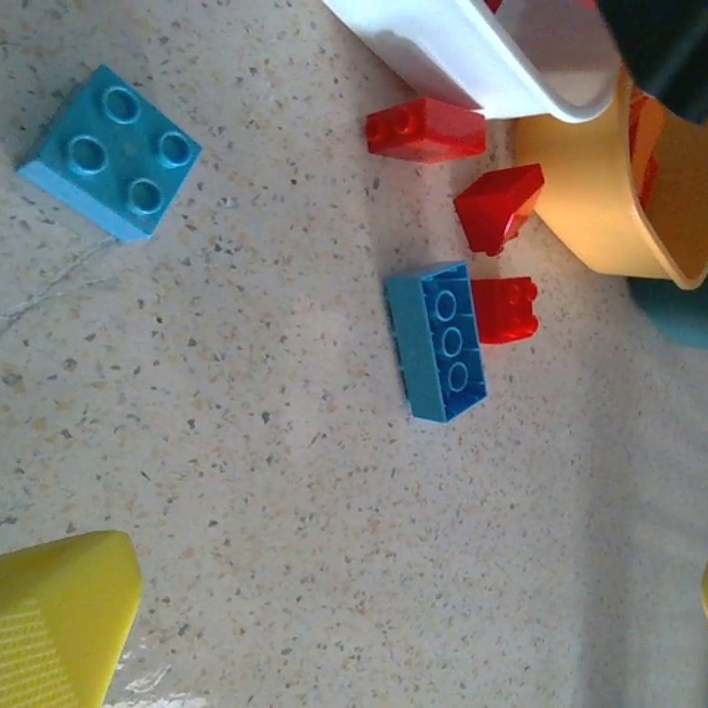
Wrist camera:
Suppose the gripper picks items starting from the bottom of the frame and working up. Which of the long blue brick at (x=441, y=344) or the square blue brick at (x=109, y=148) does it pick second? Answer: the square blue brick
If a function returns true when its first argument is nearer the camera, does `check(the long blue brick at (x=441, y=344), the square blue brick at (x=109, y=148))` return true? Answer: no
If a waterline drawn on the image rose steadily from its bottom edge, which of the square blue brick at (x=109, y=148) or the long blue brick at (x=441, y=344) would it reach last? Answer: the square blue brick
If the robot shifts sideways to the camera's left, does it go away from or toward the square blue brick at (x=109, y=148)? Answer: toward
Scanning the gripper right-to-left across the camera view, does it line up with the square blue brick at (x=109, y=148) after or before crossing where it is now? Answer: after
